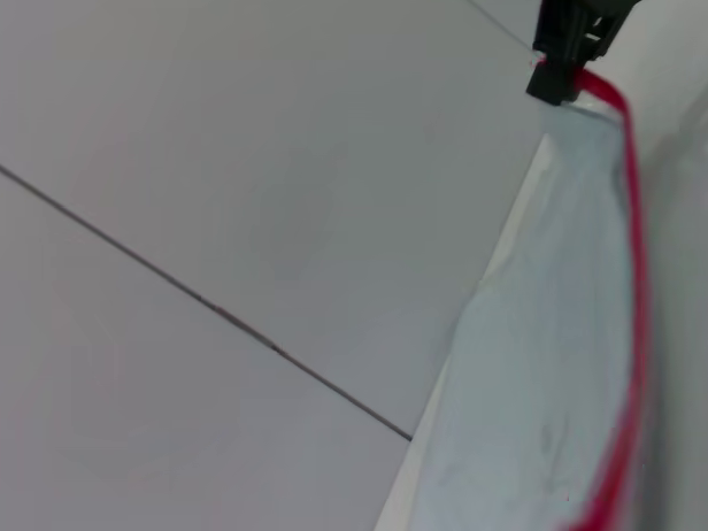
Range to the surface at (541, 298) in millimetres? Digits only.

465

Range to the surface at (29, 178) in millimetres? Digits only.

423

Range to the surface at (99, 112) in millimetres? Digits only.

453

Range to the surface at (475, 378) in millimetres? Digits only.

480

